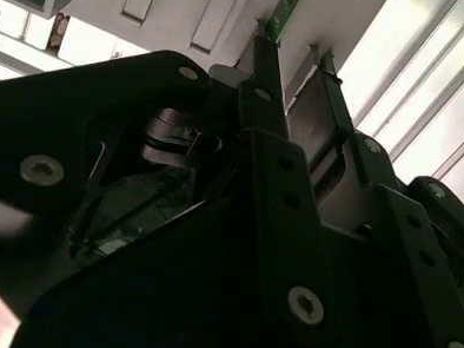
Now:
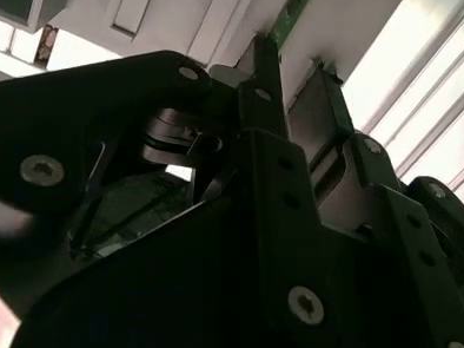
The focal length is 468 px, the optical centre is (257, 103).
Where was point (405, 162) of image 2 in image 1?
[396, 149]
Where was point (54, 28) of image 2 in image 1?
[66, 17]
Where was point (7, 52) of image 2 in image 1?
[21, 39]
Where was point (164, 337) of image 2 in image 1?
on the gripper
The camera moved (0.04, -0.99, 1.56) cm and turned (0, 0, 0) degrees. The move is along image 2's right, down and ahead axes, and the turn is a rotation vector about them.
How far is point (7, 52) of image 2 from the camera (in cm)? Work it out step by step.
Match in image 1: (21, 39)
Lens distortion: small
Corrected for the turn = (21, 39) rotated by (0, 0, 0) degrees = (21, 39)
Parallax in x = 21 - 7 = 14 px
Pixels from centre = 21 - 257 = -236 px
Depth = (focal length * move right - pixels from centre * move ahead) / parallax = (468 * 0.04 - (-236) * 1.56) / 14 = (18.72 - (-368.16)) / 14 = 386.88 / 14 = 27.6 cm
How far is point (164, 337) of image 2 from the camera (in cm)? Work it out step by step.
Match in image 1: it moves with the camera, so can't triangulate
Depth: about 5.9 cm
